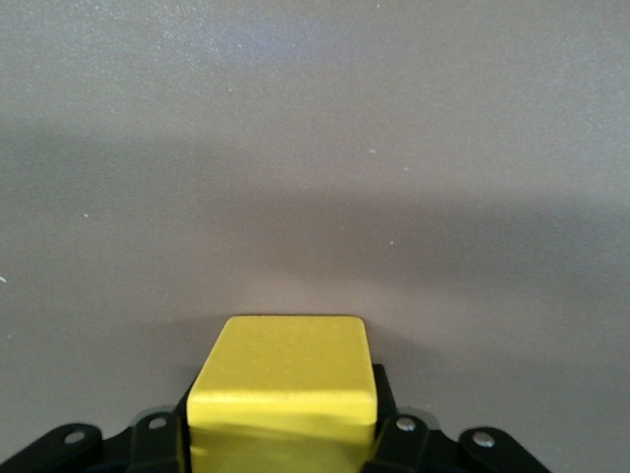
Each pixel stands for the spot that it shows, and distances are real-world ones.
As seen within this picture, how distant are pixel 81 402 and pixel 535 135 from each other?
195 millimetres

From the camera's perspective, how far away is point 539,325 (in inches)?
6.07

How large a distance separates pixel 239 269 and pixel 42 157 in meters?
0.077

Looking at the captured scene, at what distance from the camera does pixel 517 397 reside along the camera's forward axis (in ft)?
0.530

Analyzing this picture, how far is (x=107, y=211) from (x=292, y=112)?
0.242ft

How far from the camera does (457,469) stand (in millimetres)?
103

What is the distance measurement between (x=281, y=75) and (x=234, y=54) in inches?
0.65

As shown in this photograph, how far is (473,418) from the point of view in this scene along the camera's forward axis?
164 mm

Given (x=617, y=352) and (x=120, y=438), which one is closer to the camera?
(x=120, y=438)

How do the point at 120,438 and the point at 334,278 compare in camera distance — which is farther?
the point at 334,278

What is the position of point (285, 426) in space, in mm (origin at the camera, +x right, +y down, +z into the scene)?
(-8, 50, 112)

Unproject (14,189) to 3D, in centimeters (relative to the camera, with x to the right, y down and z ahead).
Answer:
(-10.5, -1.7, 14.9)

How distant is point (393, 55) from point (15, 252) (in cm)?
14.9

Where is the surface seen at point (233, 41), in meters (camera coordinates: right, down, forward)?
(-0.026, -0.063, 0.135)

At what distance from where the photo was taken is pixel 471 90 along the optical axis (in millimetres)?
136

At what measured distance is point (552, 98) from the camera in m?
0.136

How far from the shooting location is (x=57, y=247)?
154 mm

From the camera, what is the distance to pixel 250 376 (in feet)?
0.390

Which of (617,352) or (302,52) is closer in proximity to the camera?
(302,52)

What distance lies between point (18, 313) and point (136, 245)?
55mm

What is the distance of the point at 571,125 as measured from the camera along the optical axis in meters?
0.137
